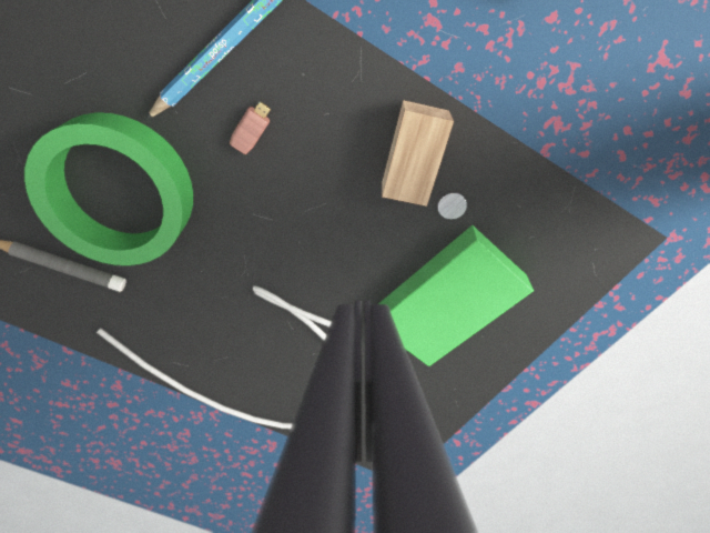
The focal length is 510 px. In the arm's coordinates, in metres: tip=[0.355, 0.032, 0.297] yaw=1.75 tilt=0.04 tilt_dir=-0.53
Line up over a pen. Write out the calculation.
Pen: at (62, 264)
Going straight down, the gripper lands at: (371, 61)
Error right in the image ≈ -0.229 m
Error up in the image ≈ -0.138 m
Image right, in the arm's axes = (cos(yaw), sin(yaw)) = (cos(1.75), sin(1.75)) = (-0.178, 0.984)
Image up, in the arm's axes = (-sin(yaw), cos(yaw)) = (-0.984, -0.178)
Move = error right × image right + error up × image up = -0.229 × (-0.178, 0.984) + (-0.138) × (-0.984, -0.178) = (0.177, -0.201) m
New position = tip + move = (0.355, 0.032) + (0.177, -0.201) = (0.532, -0.169) m
Length of the move = √(0.177² + (-0.201)²) = 0.268 m
Lined up to begin with (within 0.02 m)? 0.268 ≥ 0.02, so no
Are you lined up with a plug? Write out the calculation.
Plug: at (250, 128)
Going straight down, the gripper lands at: (371, 61)
Error right in the image ≈ -0.075 m
Error up in the image ≈ -0.037 m
Image right, in the arm's axes = (cos(yaw), sin(yaw)) = (cos(1.75), sin(1.75)) = (-0.178, 0.984)
Image up, in the arm's axes = (-sin(yaw), cos(yaw)) = (-0.984, -0.178)
Move = error right × image right + error up × image up = -0.075 × (-0.178, 0.984) + (-0.037) × (-0.984, -0.178) = (0.050, -0.067) m
New position = tip + move = (0.355, 0.032) + (0.050, -0.067) = (0.405, -0.035) m
Length of the move = √(0.050² + (-0.067)²) = 0.084 m
Lined up (within 0.02 m)? 0.084 ≥ 0.02, so no
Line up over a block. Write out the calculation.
Block: at (416, 152)
Going straight down, the gripper lands at: (371, 61)
Error right in the image ≈ 0.029 m
Error up in the image ≈ -0.049 m
Image right, in the arm's axes = (cos(yaw), sin(yaw)) = (cos(1.75), sin(1.75)) = (-0.178, 0.984)
Image up, in the arm's axes = (-sin(yaw), cos(yaw)) = (-0.984, -0.178)
Move = error right × image right + error up × image up = 0.029 × (-0.178, 0.984) + (-0.049) × (-0.984, -0.178) = (0.043, 0.037) m
New position = tip + move = (0.355, 0.032) + (0.043, 0.037) = (0.398, 0.069) m
Length of the move = √(0.043² + 0.037²) = 0.057 m
Lined up to begin with (within 0.02 m)? 0.057 ≥ 0.02, so no
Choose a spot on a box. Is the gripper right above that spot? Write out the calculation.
Box: at (455, 295)
Going straight down, the gripper lands at: (371, 61)
Error right in the image ≈ 0.061 m
Error up in the image ≈ -0.155 m
Image right, in the arm's axes = (cos(yaw), sin(yaw)) = (cos(1.75), sin(1.75)) = (-0.178, 0.984)
Image up, in the arm's axes = (-sin(yaw), cos(yaw)) = (-0.984, -0.178)
Move = error right × image right + error up × image up = 0.061 × (-0.178, 0.984) + (-0.155) × (-0.984, -0.178) = (0.142, 0.088) m
New position = tip + move = (0.355, 0.032) + (0.142, 0.088) = (0.497, 0.120) m
Length of the move = √(0.142² + 0.088²) = 0.167 m
Lined up (within 0.02 m)? 0.167 ≥ 0.02, so no
